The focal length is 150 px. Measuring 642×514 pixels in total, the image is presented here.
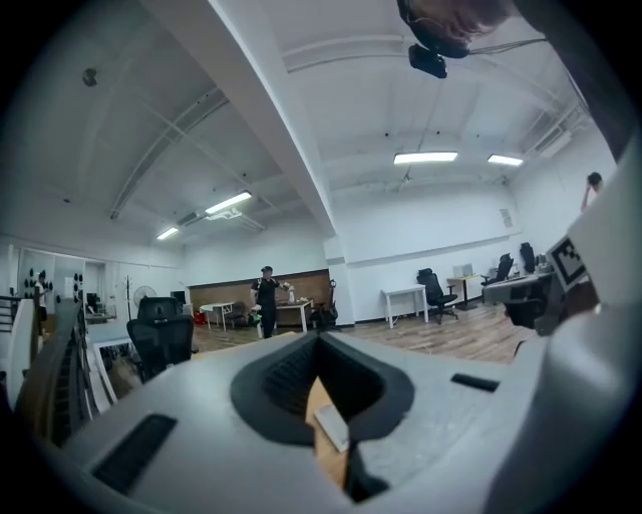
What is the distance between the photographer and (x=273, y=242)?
3947 mm

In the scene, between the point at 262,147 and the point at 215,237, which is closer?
the point at 262,147

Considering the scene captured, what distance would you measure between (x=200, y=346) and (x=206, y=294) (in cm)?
231.9

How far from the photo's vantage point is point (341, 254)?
11.035ft

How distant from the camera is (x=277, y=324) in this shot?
12.240ft

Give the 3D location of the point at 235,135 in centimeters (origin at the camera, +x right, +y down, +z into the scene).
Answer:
(-127.9, -184.1, 173.6)

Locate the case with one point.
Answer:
(330, 427)

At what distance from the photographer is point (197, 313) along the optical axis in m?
4.065

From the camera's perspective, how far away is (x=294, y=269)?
3785 millimetres

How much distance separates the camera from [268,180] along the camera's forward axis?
9.140ft

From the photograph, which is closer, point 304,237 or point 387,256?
point 387,256

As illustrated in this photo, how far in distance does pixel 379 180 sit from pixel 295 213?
2251 mm

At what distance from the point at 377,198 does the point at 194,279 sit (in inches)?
248.48

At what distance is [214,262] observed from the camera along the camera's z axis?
4252 millimetres

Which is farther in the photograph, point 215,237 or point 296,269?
point 215,237

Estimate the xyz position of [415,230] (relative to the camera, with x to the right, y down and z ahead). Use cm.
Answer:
(229.2, -63.8, 325.3)

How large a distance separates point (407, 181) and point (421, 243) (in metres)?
1.475

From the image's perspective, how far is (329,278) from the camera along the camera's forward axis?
365.1cm
